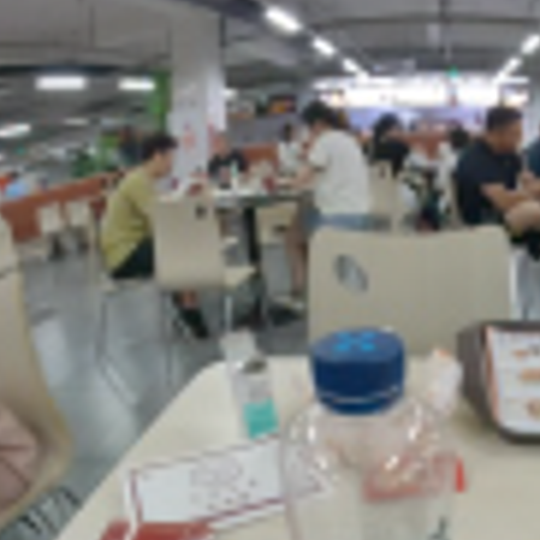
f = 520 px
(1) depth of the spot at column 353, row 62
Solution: The depth is 301.9 inches.
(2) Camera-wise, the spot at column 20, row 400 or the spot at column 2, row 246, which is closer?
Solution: Going with the spot at column 20, row 400.
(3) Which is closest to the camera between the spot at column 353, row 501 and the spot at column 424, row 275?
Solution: Going with the spot at column 353, row 501.
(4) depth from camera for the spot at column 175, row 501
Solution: Maybe 16.1 inches.
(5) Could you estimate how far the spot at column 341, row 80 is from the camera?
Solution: About 306.1 inches from the camera.
